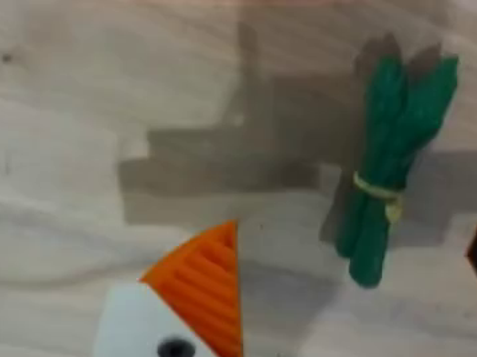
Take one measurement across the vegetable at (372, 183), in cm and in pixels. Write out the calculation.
Actual size ≈ 9.0 cm
Endpoints: (343, 257), (416, 73)
Apparent size = √((416 − 343)² + (257 − 73)²) = 198 px
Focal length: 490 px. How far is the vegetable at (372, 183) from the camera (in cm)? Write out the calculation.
Distance = focal length × actual size ÷ apparent size = 490 × 9.0 ÷ 198 = 22.3 cm
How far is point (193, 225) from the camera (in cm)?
23.7
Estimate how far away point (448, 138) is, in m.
0.23
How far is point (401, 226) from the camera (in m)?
0.25
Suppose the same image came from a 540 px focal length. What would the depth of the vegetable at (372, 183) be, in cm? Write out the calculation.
Distance = focal length × actual size ÷ apparent size = 540 × 9.0 ÷ 198 = 24.5 cm
